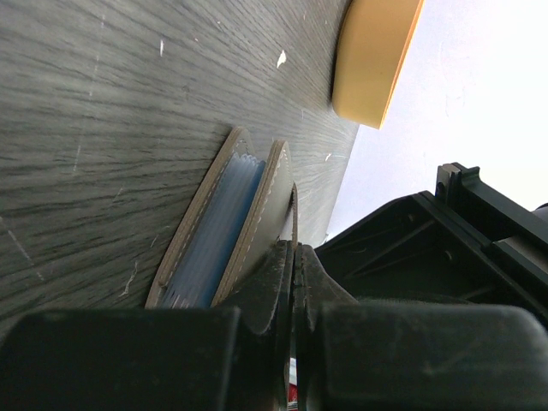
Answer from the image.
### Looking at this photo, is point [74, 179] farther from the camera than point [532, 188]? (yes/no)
no

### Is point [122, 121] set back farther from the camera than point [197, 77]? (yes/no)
no

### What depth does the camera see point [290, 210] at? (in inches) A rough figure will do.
6 inches

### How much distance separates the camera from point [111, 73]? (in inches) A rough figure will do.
3 inches

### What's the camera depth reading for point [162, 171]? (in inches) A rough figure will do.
4 inches

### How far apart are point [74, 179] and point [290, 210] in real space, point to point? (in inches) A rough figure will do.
4 inches

